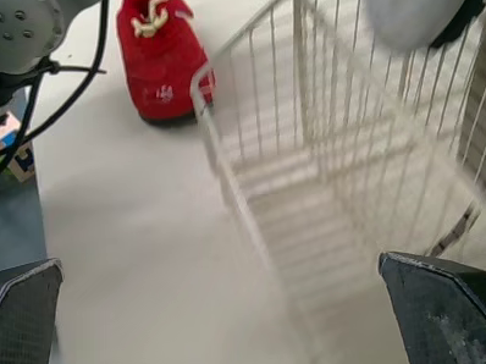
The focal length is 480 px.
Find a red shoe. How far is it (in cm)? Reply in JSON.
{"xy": [164, 54], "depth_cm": 40.8}
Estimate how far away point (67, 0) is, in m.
0.258
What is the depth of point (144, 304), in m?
0.327
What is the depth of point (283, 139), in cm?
38.3
